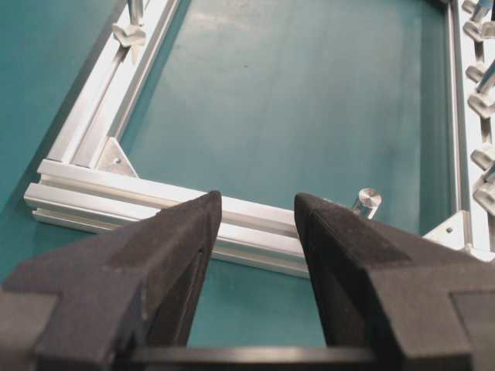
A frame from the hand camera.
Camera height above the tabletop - 296 millimeters
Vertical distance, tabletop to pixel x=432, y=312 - 240 millimeters
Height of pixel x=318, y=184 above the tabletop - 0 millimeters
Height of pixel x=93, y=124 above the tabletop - 23 millimeters
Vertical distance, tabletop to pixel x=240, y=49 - 0 millimeters
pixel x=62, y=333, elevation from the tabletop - 238 millimeters
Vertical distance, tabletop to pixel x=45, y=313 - 237 millimeters
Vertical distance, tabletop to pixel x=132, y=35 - 32 millimeters
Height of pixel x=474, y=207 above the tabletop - 27 millimeters
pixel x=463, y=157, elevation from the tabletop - 19 millimeters
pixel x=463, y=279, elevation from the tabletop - 238 millimeters
